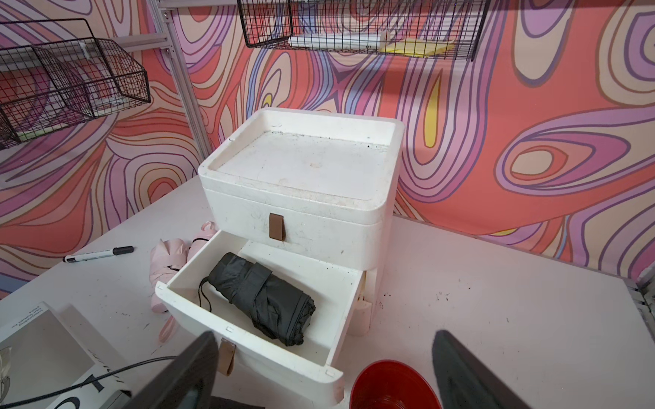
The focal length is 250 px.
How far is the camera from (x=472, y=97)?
49.5 centimetres

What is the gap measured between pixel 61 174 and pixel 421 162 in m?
0.864

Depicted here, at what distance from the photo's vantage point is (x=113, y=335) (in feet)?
1.454

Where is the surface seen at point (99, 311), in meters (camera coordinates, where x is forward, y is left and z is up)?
(0.481, 0.438, -0.192)

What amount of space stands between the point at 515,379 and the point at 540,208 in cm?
33.3

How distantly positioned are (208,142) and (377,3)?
0.701 metres

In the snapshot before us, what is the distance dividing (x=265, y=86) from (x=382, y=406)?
2.344 feet

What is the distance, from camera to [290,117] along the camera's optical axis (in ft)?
1.525

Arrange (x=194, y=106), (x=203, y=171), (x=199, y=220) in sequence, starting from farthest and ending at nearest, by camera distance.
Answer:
(x=194, y=106)
(x=199, y=220)
(x=203, y=171)

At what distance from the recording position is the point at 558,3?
38.2 centimetres

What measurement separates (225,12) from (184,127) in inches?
14.87

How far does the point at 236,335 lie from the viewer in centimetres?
28.1

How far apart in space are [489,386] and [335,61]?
63.1cm

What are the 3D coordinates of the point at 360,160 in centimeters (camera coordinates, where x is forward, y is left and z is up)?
(39.6, -5.2, 6.6)

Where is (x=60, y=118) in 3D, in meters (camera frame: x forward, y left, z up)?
(0.536, 0.576, 0.174)

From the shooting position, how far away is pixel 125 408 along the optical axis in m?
0.062

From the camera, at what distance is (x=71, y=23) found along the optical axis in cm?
54.3

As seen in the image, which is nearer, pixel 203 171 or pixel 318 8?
pixel 203 171

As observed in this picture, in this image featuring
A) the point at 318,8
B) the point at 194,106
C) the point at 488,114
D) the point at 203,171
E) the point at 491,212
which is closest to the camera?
the point at 203,171

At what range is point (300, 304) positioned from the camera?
0.334 meters

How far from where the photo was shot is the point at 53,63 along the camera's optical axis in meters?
0.519

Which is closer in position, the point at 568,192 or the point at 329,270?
the point at 329,270

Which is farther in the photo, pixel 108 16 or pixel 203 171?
pixel 108 16
